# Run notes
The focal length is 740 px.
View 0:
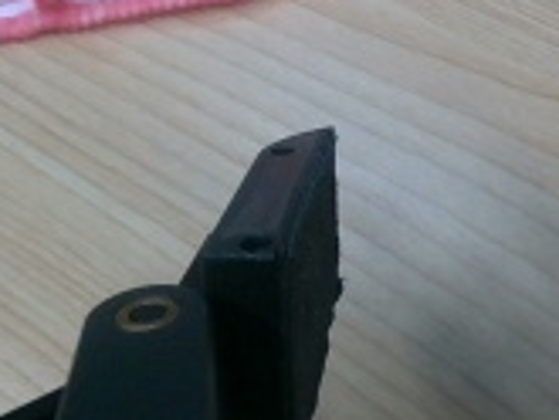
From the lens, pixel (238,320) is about 0.077 m away.
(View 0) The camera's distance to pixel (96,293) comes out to 0.152 m.
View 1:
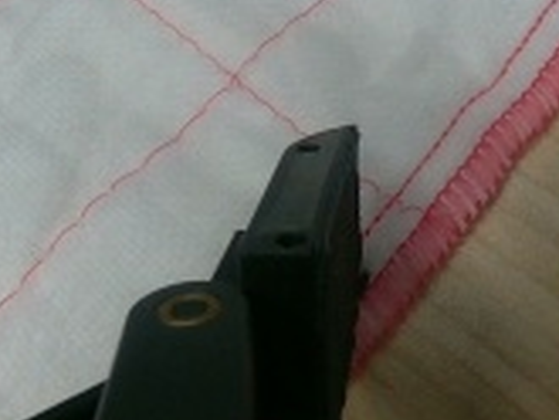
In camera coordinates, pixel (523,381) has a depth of 0.102 m.
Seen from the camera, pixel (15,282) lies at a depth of 0.121 m.
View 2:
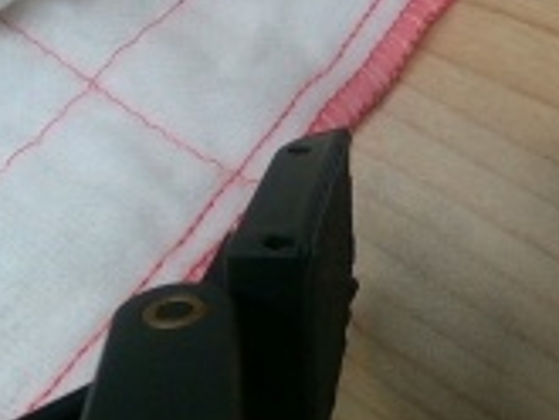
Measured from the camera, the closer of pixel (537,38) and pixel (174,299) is pixel (174,299).
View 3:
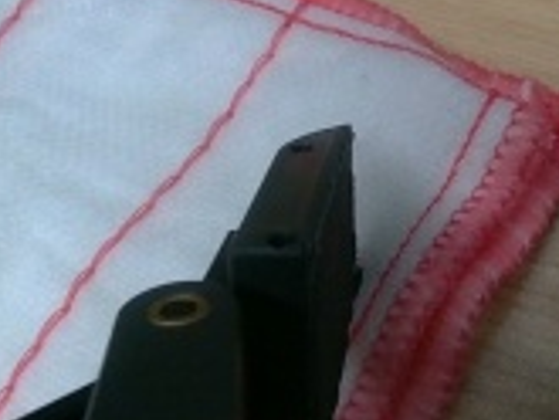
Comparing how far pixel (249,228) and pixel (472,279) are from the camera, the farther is pixel (472,279).
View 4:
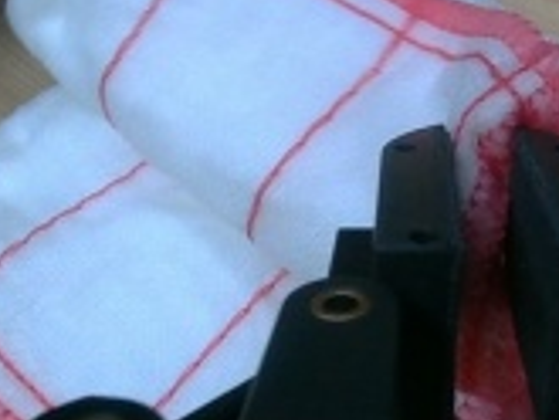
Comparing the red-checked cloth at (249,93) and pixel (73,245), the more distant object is pixel (73,245).
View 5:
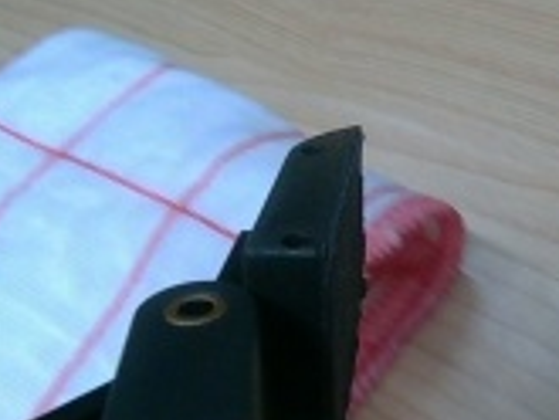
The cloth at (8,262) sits 0.176 m from the camera.
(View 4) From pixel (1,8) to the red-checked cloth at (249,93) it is 0.133 m.
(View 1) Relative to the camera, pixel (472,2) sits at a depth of 0.129 m.
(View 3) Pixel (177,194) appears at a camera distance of 0.107 m.
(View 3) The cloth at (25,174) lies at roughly 0.115 m from the camera.
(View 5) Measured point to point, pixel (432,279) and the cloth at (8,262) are 0.094 m apart.
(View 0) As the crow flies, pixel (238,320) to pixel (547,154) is 0.097 m.
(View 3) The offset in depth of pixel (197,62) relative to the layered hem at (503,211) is 0.023 m.
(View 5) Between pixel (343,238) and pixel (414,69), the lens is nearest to pixel (343,238).
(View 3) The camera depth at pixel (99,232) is 0.107 m.
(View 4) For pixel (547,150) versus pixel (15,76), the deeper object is pixel (15,76).
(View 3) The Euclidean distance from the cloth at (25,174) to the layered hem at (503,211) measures 0.070 m.
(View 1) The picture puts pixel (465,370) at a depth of 0.104 m.
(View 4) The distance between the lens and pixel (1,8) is 0.227 m.
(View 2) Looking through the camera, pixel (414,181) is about 0.124 m away.
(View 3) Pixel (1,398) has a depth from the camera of 0.100 m.
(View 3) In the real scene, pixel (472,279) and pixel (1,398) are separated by 0.062 m, point to point.
